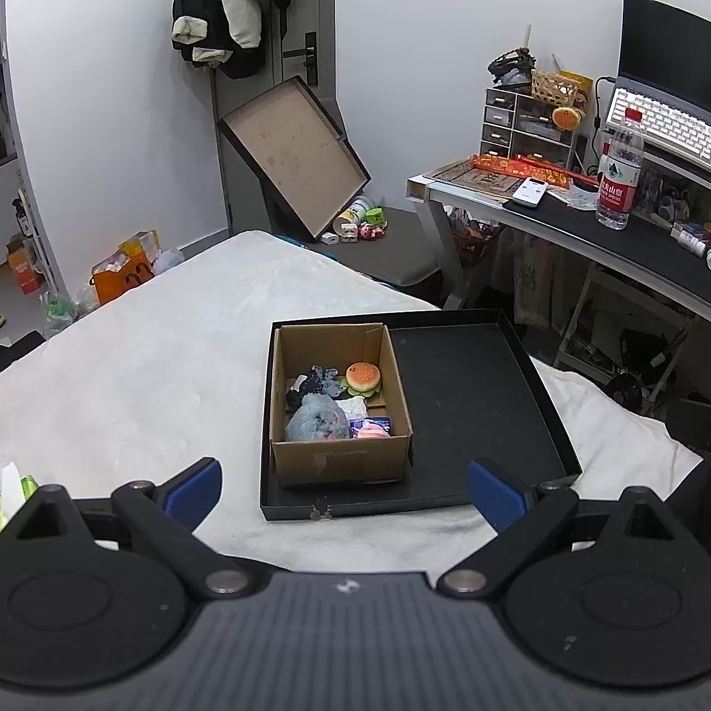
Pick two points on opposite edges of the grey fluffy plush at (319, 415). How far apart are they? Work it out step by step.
Physical size ≈ 6.1 cm
Edges: (291, 418), (344, 414)
Apparent size = √((344 - 291)² + (418 - 414)²) = 53 px
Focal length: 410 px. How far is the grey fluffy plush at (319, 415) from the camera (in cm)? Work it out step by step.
Distance from the camera = focal length · physical size / apparent size = 410 · 6.1 / 53 = 47.2 cm
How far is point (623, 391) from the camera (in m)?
0.77
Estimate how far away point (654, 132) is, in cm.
46.1
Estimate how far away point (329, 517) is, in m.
0.44
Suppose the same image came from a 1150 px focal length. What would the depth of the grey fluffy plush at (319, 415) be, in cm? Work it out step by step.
Distance from the camera = focal length · physical size / apparent size = 1150 · 6.1 / 53 = 132.4 cm
